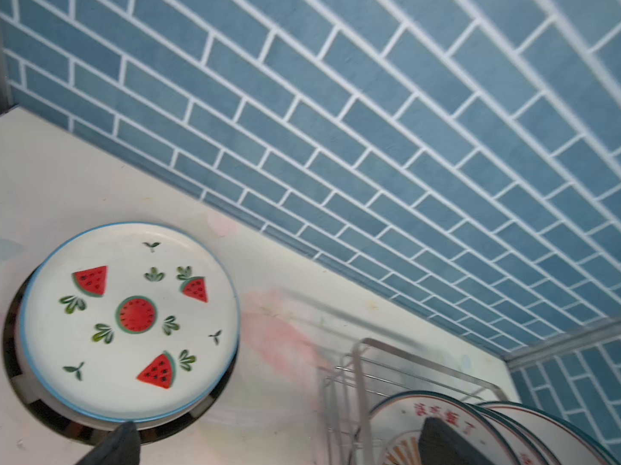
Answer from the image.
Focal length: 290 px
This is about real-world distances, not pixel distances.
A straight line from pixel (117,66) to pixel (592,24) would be 55.6 centimetres long.
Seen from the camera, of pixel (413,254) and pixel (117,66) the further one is pixel (413,254).
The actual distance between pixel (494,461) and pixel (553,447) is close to 13.2 centimetres.
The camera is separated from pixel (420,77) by 40.0 centimetres.
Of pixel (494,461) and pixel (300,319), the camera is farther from pixel (300,319).
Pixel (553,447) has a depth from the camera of 35.2 centimetres.
